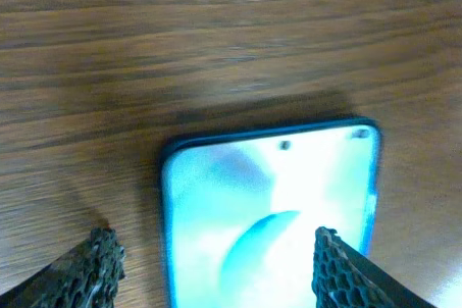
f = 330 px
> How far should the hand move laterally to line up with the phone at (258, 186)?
1.2 cm to the right.
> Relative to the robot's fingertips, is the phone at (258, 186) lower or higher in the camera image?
The phone at (258, 186) is higher in the camera image.
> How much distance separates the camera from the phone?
Depth: 9.9 cm.
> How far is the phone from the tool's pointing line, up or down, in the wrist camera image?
Looks like 1.4 cm up.
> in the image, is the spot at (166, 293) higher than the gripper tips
No.
